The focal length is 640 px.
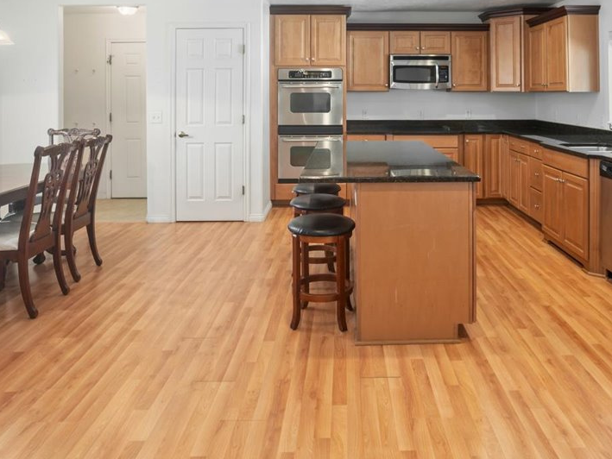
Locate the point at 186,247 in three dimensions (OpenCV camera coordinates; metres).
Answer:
(-1.01, 0.14, 5.63)

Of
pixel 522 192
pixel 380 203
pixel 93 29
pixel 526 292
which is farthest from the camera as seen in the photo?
pixel 93 29

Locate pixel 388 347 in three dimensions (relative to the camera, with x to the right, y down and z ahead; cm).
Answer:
(42, 59, 320)

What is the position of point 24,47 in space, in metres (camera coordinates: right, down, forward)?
(-2.81, -1.85, 6.61)

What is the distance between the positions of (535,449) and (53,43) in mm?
6119

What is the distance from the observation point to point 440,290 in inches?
125

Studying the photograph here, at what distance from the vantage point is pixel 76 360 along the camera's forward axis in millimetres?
3184

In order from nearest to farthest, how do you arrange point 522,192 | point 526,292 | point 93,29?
point 526,292, point 522,192, point 93,29

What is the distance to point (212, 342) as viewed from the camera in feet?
11.0

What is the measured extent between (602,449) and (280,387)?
129 centimetres

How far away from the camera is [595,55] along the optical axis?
5653 mm

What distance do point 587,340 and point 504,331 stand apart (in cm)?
42

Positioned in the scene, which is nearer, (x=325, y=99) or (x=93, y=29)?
(x=325, y=99)

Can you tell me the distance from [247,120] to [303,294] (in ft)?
11.4

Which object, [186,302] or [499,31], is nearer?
[186,302]

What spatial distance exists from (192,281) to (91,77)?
4.84m

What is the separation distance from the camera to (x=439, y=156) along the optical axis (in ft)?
13.2

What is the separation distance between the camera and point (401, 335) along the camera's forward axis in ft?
10.6

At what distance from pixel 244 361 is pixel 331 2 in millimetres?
4824

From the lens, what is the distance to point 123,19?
8.14 metres

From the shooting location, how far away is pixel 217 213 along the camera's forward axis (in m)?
6.75

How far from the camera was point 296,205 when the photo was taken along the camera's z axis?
3959 millimetres

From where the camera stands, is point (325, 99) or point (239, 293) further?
point (325, 99)
